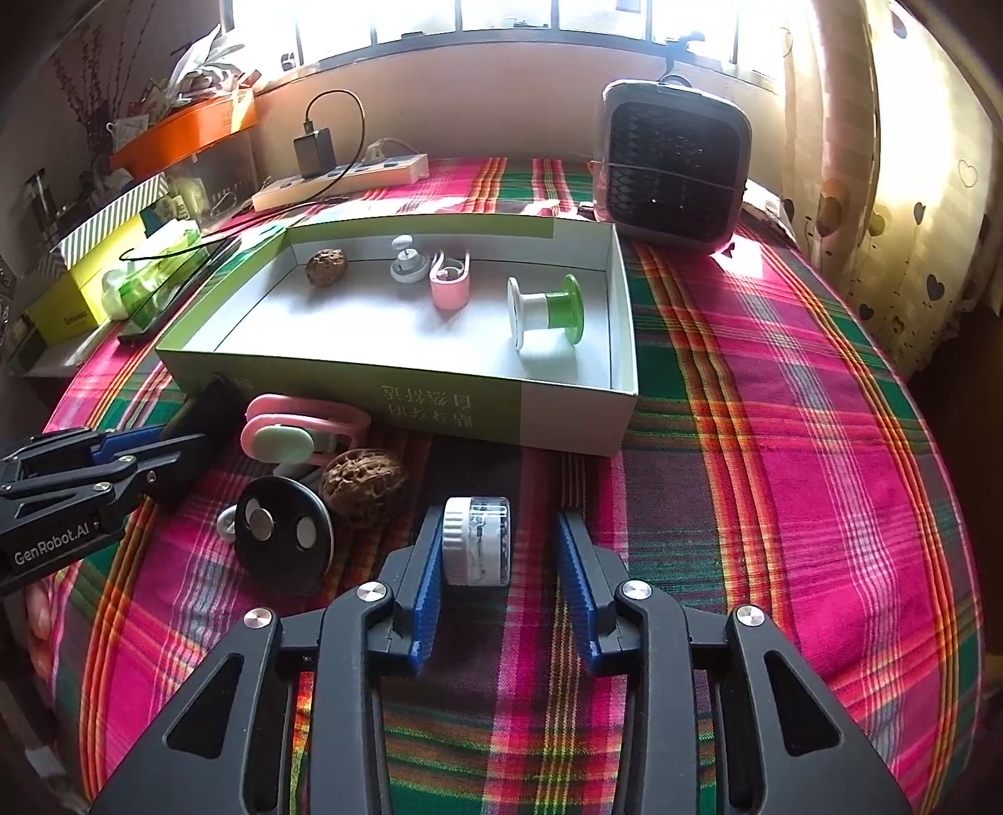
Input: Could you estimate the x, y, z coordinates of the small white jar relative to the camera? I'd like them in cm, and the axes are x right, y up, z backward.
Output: (-0.6, -3.5, -10.0)
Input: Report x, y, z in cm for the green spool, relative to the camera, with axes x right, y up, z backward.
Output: (2.2, 5.0, -17.2)
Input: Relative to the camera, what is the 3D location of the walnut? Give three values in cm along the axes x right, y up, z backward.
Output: (-4.1, -1.9, -11.3)
